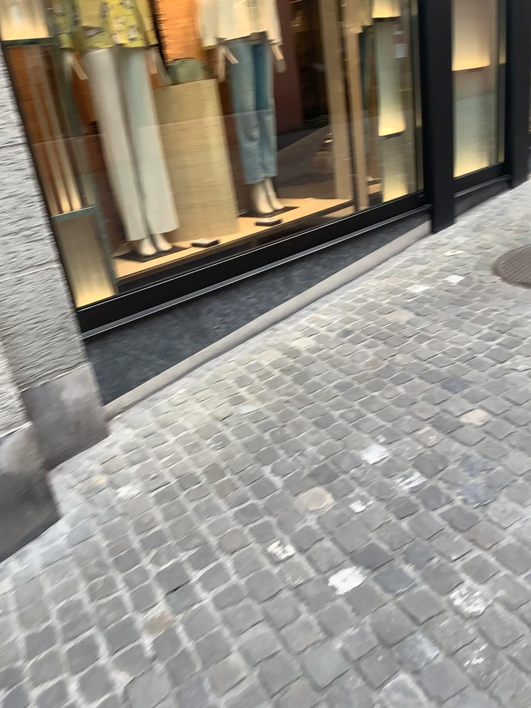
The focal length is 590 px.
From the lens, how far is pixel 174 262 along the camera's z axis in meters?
2.91

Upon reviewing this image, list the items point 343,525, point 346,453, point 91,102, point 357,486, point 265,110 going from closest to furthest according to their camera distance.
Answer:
point 343,525, point 357,486, point 346,453, point 91,102, point 265,110

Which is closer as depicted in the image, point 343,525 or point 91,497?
point 343,525

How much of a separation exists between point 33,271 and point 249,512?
47.6 inches

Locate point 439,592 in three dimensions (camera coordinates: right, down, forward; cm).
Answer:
(48, 67, 160)

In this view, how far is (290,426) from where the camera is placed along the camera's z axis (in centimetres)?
243

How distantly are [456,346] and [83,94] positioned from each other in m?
2.10

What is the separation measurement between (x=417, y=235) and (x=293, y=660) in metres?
3.14

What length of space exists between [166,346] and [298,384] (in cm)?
68

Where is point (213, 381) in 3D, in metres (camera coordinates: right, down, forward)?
(-0.25, 0.17, 2.85)

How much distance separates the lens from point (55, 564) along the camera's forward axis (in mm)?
1968

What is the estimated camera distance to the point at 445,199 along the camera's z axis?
4.05 m

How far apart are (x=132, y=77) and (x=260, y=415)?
1881 millimetres

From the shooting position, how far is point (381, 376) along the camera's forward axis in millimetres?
2615

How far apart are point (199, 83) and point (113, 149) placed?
67 cm

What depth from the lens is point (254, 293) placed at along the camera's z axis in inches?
124

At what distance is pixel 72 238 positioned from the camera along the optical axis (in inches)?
93.0

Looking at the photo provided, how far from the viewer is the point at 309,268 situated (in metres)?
3.40

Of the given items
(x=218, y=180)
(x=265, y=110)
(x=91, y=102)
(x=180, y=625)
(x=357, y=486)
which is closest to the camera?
(x=180, y=625)

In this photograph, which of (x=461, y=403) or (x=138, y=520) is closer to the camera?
(x=138, y=520)

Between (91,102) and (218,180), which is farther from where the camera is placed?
(218,180)

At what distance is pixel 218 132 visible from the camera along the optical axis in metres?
3.37

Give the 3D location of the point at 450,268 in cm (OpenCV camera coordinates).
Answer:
(113, -47, 356)
